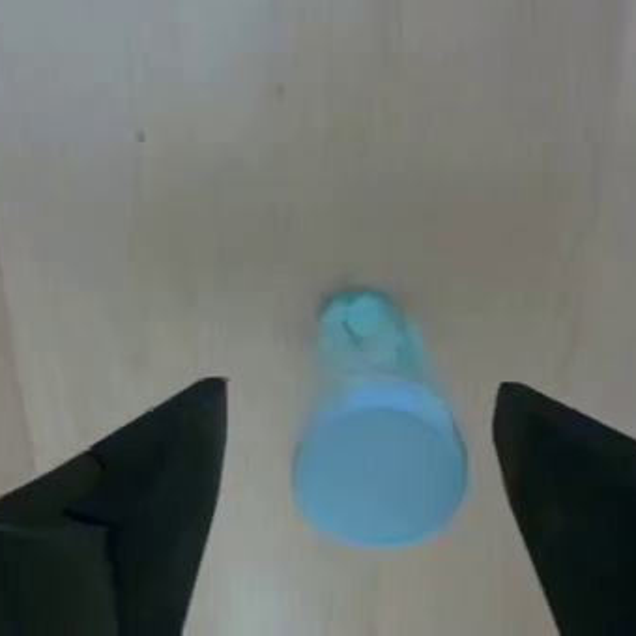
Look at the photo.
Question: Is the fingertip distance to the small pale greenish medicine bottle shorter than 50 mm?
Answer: yes

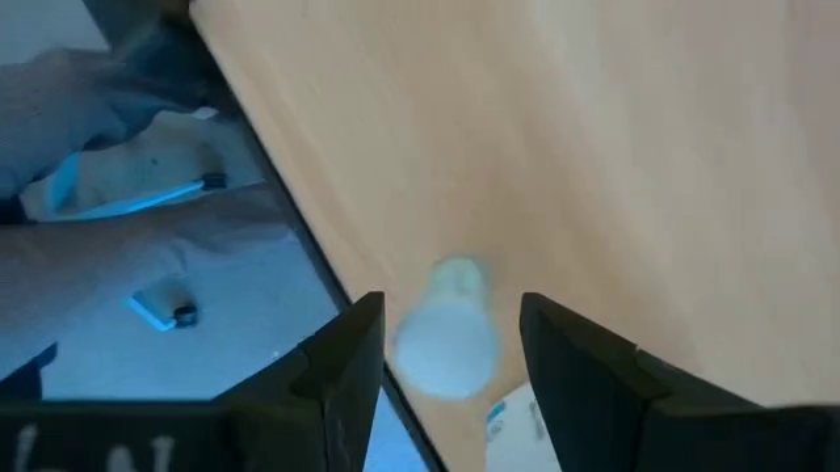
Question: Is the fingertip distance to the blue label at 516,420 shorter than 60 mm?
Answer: no

